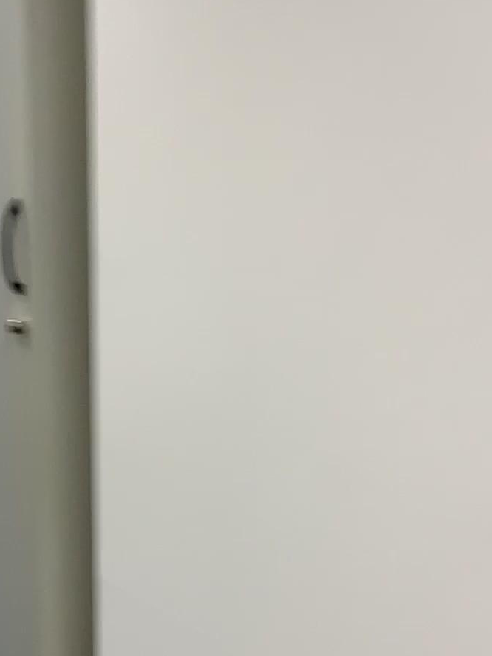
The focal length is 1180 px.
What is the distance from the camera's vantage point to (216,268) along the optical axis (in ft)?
5.05

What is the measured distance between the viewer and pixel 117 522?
1.78m

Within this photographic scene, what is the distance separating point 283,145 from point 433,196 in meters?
0.21

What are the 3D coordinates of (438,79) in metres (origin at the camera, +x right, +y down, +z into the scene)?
(0.20, -0.26, 1.27)

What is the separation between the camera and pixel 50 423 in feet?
6.23

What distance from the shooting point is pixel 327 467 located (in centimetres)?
147

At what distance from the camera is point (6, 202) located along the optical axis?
183 cm

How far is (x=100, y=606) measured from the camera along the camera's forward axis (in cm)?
184

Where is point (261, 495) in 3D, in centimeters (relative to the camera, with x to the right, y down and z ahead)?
(2, 22, 156)

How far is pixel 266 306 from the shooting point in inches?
58.7

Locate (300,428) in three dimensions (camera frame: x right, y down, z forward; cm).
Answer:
(7, 13, 149)

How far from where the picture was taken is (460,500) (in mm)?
1341

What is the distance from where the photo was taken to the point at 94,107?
5.34 ft
